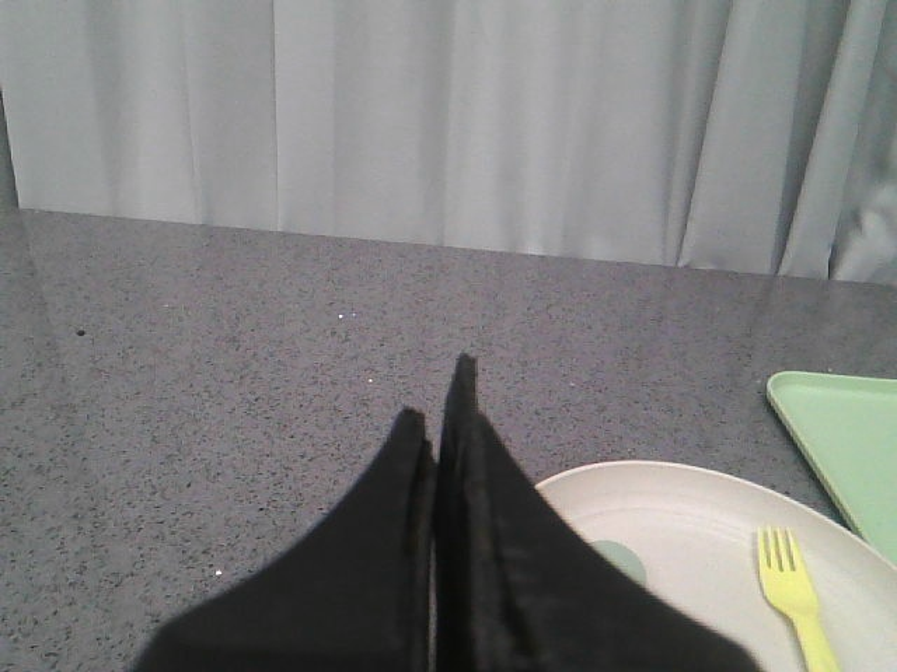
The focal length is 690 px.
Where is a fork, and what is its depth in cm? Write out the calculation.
Location: (786, 581)
Endpoints: (776, 608), (815, 593)
Apparent size = sqrt((815 - 776)^2 + (608 - 593)^2) = 42 px
True size ≈ 2.2 cm
Depth = focal length * true size / apparent size = 690 * 2.2 / 42 = 36.1 cm
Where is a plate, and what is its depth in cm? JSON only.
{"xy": [690, 521], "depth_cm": 39.0}
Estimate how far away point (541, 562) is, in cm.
7.4
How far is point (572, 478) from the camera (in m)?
0.39
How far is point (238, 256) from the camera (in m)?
0.69
